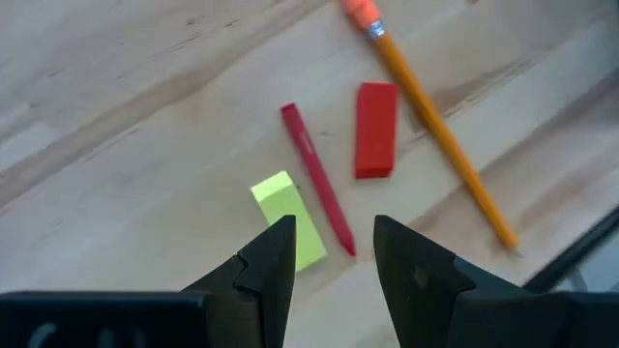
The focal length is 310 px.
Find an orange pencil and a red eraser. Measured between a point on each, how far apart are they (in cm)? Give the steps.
Orange pencil: at (394, 58), depth: about 16.1 cm
Red eraser: at (377, 98), depth: about 16.2 cm
Gap in the image plane: about 2.2 cm
Depth gap = 16.2 - 16.1 = 0.1 cm
Total distance = sqrt(gap in the image plane^2 + depth gap^2) = sqrt(2.2^2 + 0.1^2) = 2.2 cm
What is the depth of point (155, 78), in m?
0.138
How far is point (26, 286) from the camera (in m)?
0.137
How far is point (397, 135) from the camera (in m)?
0.174
